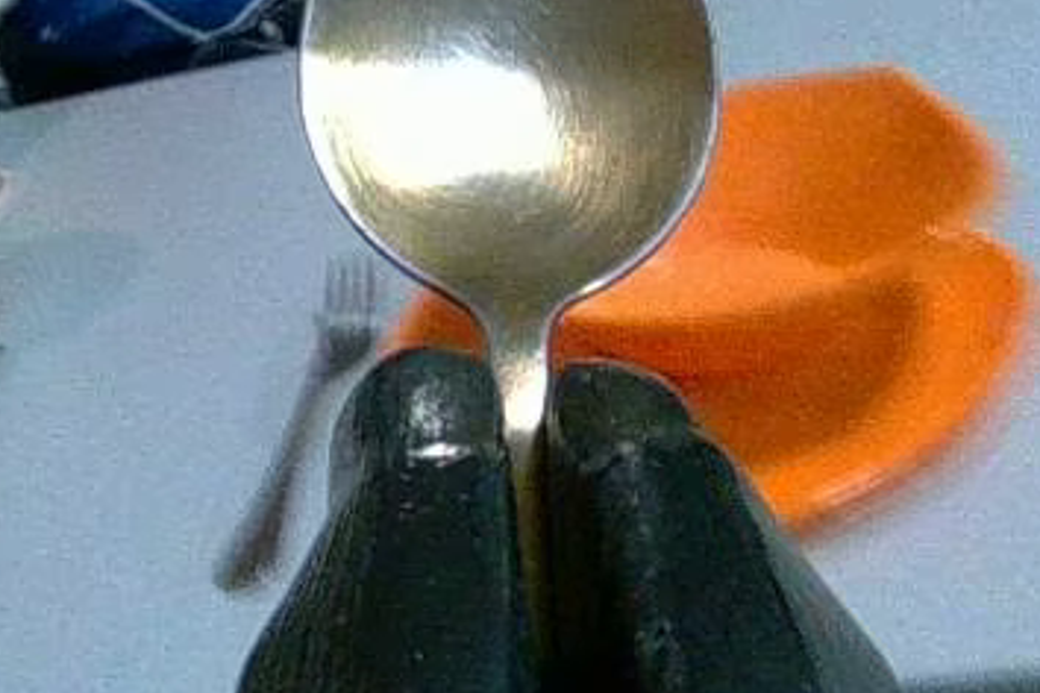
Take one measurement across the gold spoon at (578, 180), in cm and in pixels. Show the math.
Actual size: about 3.5 cm
Endpoints: (400, 263), (712, 119)
Apparent size = sqrt((712 - 400)^2 + (263 - 119)^2) = 344 px
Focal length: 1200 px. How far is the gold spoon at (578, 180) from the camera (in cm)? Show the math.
Distance = focal length * actual size / apparent size = 1200 * 3.5 / 344 = 12.2 cm
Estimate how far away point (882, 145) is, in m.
0.409
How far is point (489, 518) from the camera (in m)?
0.070
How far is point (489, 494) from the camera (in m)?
0.073
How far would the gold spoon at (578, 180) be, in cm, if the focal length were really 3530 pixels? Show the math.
Distance = focal length * actual size / apparent size = 3530 * 3.5 / 344 = 35.9 cm
